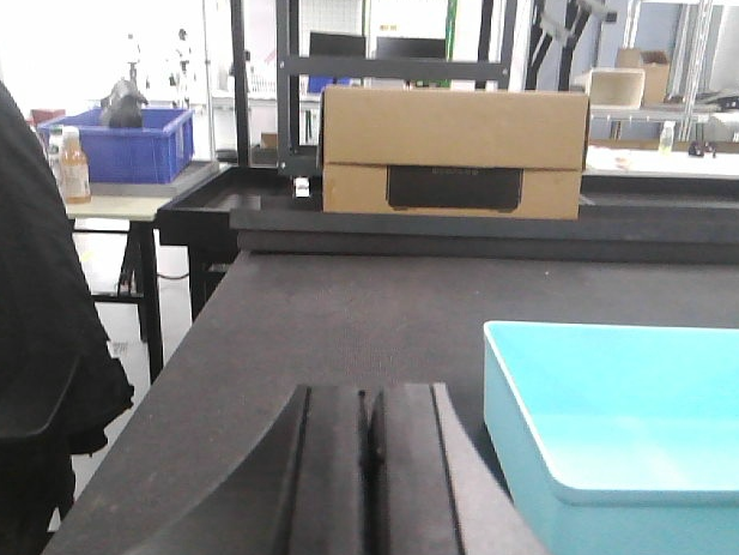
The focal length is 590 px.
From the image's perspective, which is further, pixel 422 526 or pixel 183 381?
pixel 183 381

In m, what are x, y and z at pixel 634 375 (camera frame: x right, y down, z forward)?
(0.261, 0.097, 0.601)

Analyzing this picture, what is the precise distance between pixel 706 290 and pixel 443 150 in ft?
1.574

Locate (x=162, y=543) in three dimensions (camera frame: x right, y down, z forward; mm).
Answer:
(-24, 31, 70)

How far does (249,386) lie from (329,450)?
59.0cm

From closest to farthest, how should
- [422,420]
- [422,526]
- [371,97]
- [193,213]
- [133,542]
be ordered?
1. [422,526]
2. [422,420]
3. [133,542]
4. [371,97]
5. [193,213]

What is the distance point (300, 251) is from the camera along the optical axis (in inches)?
42.25

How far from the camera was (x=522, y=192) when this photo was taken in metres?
1.069

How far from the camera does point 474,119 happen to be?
3.366 ft

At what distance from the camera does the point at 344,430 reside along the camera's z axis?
93 millimetres

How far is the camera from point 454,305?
2.889 ft

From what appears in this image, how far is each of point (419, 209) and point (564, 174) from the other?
0.264 m

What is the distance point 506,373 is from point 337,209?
24.64 inches

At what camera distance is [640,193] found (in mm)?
1993

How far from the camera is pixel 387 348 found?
2.455 ft

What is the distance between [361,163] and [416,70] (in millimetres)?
597

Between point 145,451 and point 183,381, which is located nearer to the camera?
point 145,451

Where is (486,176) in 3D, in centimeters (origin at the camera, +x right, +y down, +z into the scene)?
(20.9, -18.0, 105.7)

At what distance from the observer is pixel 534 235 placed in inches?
41.99

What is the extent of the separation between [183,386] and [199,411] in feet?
0.192

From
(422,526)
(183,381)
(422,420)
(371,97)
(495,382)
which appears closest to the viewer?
(422,526)

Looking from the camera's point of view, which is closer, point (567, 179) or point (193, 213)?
point (567, 179)

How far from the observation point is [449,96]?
1008 millimetres
